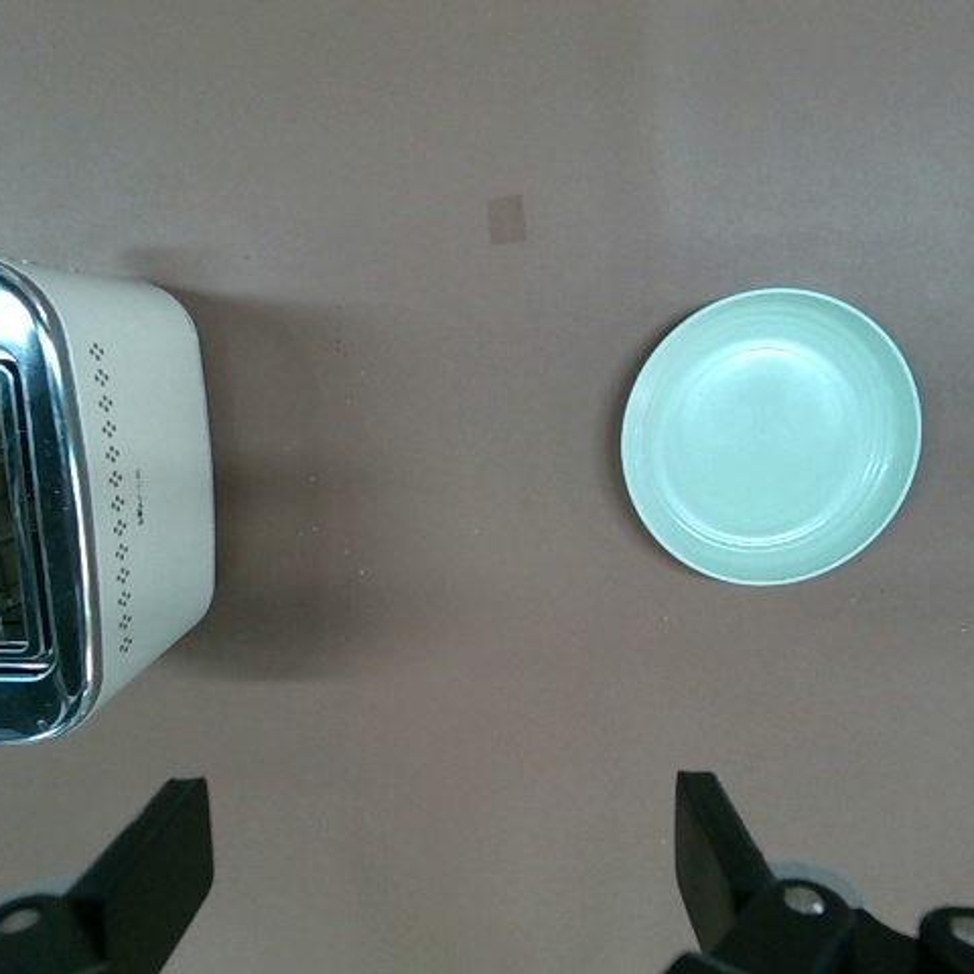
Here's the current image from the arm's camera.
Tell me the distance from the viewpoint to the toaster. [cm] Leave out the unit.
37.8
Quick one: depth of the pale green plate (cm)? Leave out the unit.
53.4
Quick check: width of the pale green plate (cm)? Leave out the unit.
20.0
